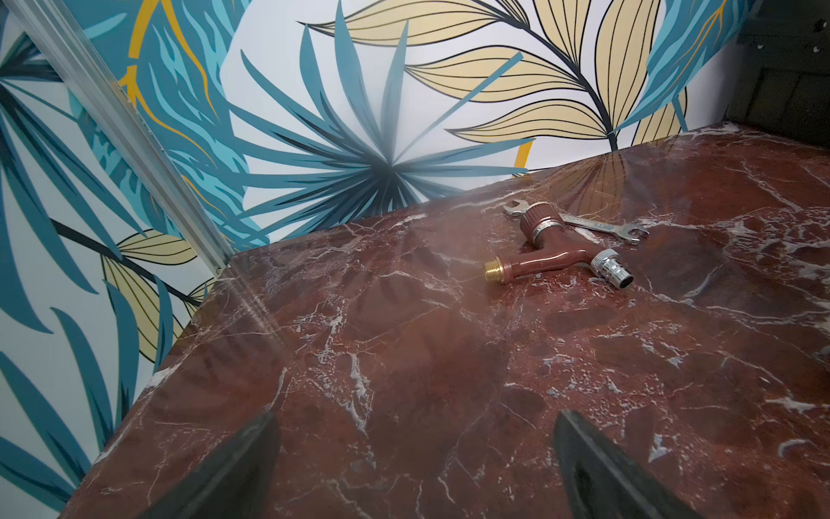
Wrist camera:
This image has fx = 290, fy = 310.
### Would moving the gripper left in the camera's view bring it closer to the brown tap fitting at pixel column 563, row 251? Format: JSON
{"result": "no"}

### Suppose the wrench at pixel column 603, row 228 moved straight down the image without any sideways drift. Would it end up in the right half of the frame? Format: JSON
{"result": "yes"}

